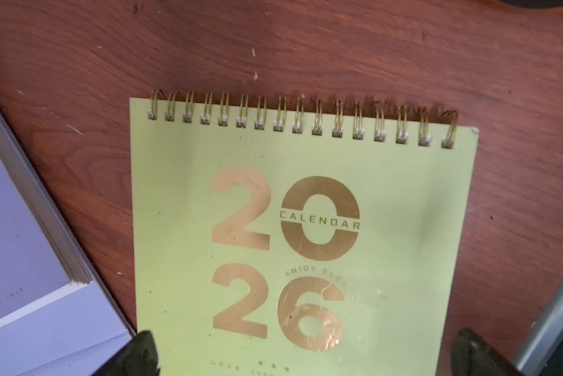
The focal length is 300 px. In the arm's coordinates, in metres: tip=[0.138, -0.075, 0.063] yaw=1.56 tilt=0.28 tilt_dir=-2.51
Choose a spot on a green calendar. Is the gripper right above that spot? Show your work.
Green calendar: at (301, 239)
Spot straight below the gripper: (326, 274)
Error right in the image ≈ -0.011 m
Error up in the image ≈ 0.014 m
Image right, in the arm's axes = (cos(yaw), sin(yaw)) = (cos(1.56), sin(1.56)) = (0.011, 1.000)
Image up, in the arm's axes = (-sin(yaw), cos(yaw)) = (-1.000, 0.011)
Move = error right * image right + error up * image up = -0.011 * (0.011, 1.000) + 0.014 * (-1.000, 0.011) = (-0.014, -0.011) m
Target = tip + move = (0.138, -0.075) + (-0.014, -0.011) = (0.124, -0.086) m
Length of the move = sqrt((-0.014)^2 + (-0.011)^2) = 0.018 m
Lined up (within 0.02 m)? 0.018 < 0.02, so yes
